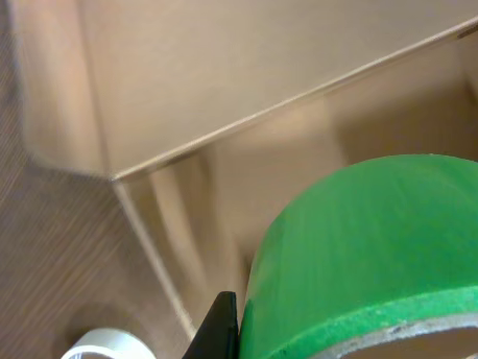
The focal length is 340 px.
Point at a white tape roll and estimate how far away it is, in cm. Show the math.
Location: (112, 343)
Edge pixels: (67, 352), (150, 352)
Span in pixels = 150 - 67 = 83 px
Physical span ~ 7.6 cm
Depth = focal length * physical span / span in pixels = 340 * 7.6 / 83 = 31.1 cm
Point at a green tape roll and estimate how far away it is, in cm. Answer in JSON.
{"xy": [417, 246], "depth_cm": 6.0}
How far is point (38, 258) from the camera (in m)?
0.313
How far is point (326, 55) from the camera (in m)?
0.133
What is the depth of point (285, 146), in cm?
24.1
